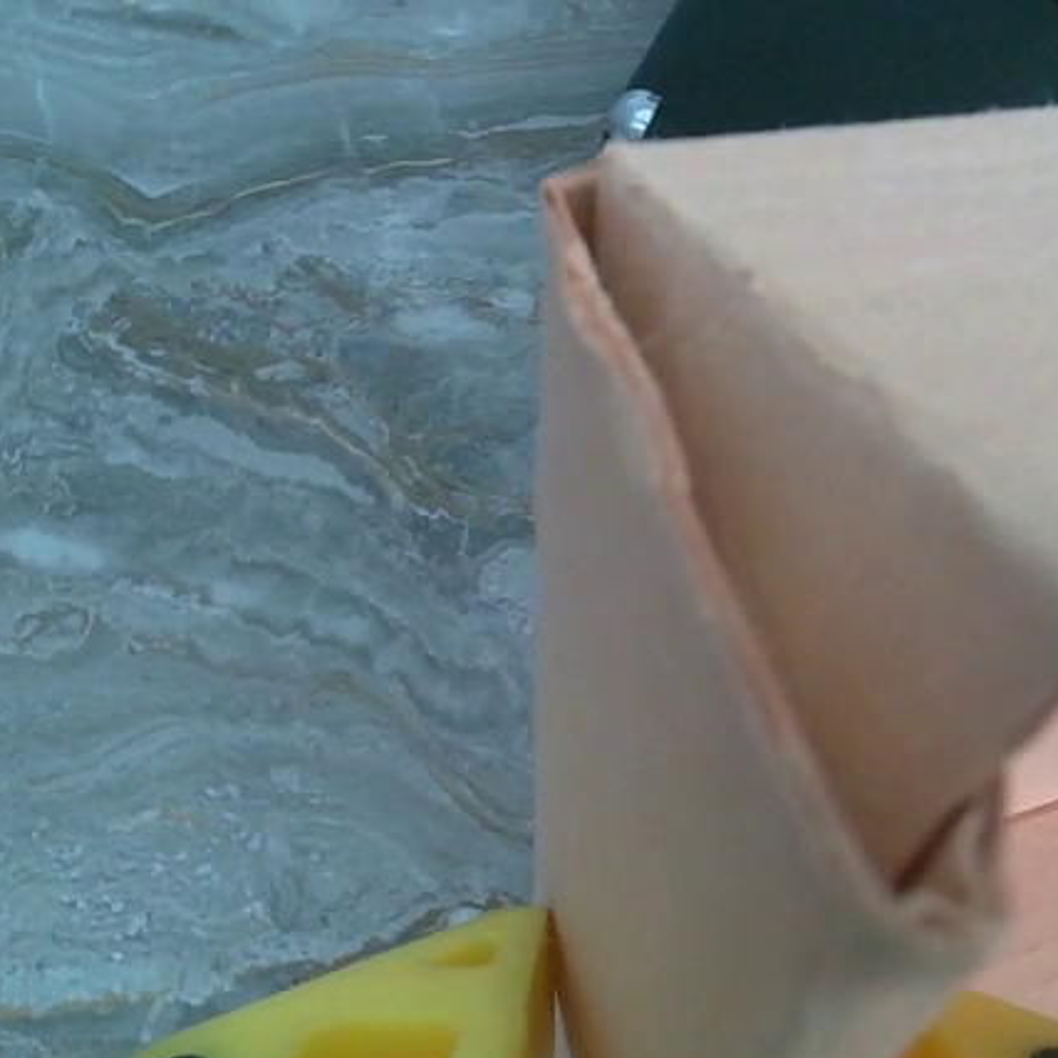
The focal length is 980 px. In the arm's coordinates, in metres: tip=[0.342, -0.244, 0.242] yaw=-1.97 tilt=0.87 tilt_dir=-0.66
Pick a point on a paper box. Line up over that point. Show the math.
Paper box: pixel (910, 372)
Spot straight below the gripper: (613, 961)
Error right in the image ~ 0.000 m
Error up in the image ~ 0.029 m
Image right, in the arm's axes = (cos(yaw), sin(yaw)) = (cos(-1.97), sin(-1.97)) = (-0.389, -0.921)
Image up, in the arm's axes = (-sin(yaw), cos(yaw)) = (0.921, -0.389)
Move = error right * image right + error up * image up = 0.000 * (-0.389, -0.921) + 0.029 * (0.921, -0.389) = (0.027, -0.011) m
New position = tip + move = (0.342, -0.244) + (0.027, -0.011) = (0.369, -0.255) m
Length of the move = sqrt(0.027**2 + (-0.011)**2) = 0.029 m
Lined up to begin with (within 0.02 m)? 0.029 >= 0.02, so no
